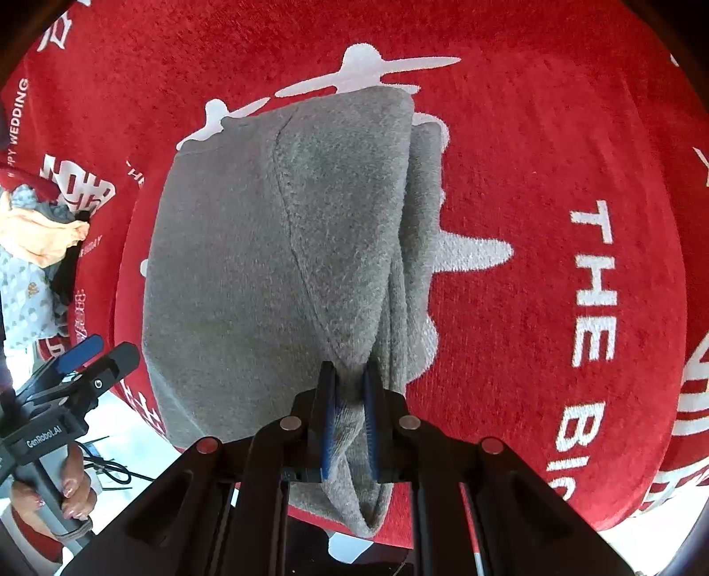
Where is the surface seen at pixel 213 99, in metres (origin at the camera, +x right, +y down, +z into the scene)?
(-0.164, -0.245, 0.236)

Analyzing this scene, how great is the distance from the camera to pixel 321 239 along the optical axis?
111 millimetres

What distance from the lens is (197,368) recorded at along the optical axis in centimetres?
14.0

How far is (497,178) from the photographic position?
13.4 cm

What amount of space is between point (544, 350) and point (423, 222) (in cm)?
9.5

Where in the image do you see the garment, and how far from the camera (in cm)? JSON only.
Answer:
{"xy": [248, 248], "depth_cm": 12.9}

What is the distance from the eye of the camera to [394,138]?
0.341 ft

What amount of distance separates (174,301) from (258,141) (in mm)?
112

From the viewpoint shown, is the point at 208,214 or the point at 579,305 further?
the point at 208,214

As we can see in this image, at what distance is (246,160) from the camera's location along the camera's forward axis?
5.41 inches

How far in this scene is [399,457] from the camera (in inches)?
2.68

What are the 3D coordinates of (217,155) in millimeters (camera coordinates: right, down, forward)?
(-92, -103, 159)

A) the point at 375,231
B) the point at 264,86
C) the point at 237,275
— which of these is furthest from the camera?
the point at 264,86

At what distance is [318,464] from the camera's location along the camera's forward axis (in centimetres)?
6.2

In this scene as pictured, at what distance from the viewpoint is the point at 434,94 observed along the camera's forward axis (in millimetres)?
155

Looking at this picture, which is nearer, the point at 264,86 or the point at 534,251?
the point at 534,251

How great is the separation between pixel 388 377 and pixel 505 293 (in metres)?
0.078

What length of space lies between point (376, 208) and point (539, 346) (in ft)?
0.362
